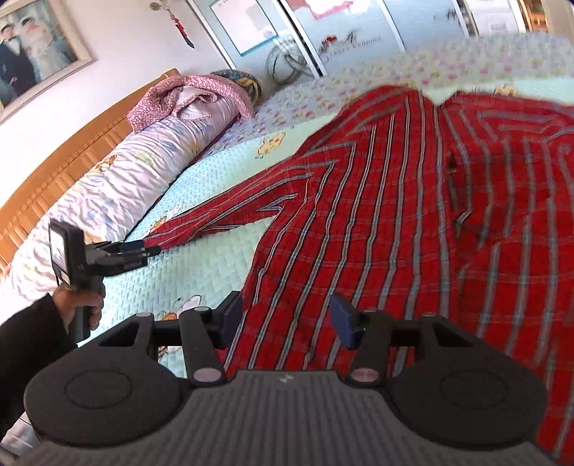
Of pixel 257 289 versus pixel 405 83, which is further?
pixel 405 83

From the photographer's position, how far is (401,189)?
0.273 metres

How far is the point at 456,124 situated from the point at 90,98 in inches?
68.19

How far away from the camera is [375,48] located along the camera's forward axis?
1.591 metres

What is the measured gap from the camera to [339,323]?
10.3cm

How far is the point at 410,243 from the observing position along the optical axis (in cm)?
22.3

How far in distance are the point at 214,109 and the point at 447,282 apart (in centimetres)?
115.1

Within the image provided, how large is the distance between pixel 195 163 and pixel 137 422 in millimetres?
1077

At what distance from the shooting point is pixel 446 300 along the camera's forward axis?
0.168 metres

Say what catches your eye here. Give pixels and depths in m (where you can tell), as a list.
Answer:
- long-sleeved shirt [413, 215]: 0.242 m
- pale green quilted bed [201, 265]: 0.408 m
- dark sleeve [29, 333]
- framed photograph [32, 54]
- rolled floral duvet [118, 190]: 0.714 m
- pink patterned garment [201, 93]: 0.988 m

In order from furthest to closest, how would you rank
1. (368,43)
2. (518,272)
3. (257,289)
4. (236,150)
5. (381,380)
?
1. (368,43)
2. (236,150)
3. (257,289)
4. (518,272)
5. (381,380)

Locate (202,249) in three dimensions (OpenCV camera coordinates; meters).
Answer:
(-0.151, 0.024, 0.444)

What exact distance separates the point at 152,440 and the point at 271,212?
374 millimetres

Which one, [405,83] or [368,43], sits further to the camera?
[368,43]

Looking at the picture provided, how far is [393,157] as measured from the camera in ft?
1.032

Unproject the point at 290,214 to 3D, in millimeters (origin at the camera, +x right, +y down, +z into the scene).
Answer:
(0, -26, 339)

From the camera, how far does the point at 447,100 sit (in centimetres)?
36.7

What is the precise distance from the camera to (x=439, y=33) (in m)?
1.300
